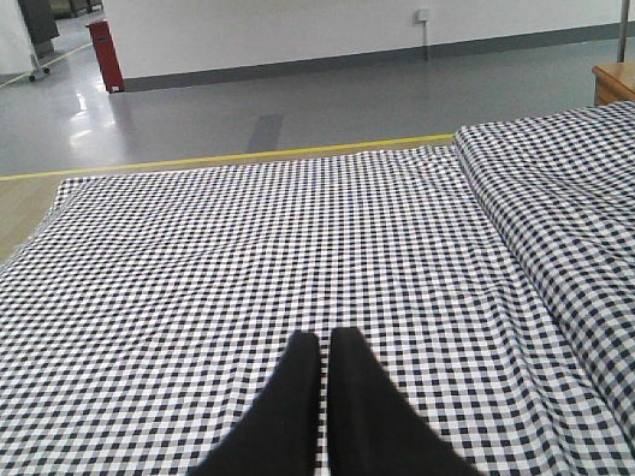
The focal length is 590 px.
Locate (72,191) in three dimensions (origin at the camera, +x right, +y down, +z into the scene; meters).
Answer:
(-0.624, -0.118, 1.533)

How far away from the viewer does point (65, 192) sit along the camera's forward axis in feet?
5.018

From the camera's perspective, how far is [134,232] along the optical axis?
126.7 cm

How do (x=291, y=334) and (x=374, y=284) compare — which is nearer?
(x=291, y=334)

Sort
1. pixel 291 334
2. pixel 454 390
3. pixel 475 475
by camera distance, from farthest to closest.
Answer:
1. pixel 291 334
2. pixel 454 390
3. pixel 475 475

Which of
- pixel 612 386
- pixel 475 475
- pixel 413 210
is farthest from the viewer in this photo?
pixel 413 210

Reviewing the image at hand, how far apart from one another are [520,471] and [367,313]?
0.334 meters

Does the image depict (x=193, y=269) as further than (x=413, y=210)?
No

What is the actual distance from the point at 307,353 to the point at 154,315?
0.914m

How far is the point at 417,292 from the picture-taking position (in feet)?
3.071

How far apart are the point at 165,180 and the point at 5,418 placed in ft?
2.676

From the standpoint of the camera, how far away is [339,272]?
1021mm

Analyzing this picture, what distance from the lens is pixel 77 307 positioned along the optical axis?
103.3 centimetres

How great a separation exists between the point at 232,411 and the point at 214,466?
71.7cm

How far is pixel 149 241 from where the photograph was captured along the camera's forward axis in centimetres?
122.1

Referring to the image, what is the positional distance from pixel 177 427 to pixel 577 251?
0.593 m

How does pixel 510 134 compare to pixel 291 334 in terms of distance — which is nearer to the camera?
pixel 291 334

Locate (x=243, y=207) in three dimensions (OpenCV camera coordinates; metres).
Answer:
(-0.164, -0.067, 1.314)

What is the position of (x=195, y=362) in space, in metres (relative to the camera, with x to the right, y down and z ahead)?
(-0.174, 0.177, 0.858)

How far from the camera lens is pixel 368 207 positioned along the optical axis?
123.0cm

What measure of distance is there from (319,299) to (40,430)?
423 millimetres

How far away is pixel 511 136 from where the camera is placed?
4.296 ft

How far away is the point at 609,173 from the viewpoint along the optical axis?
1076mm
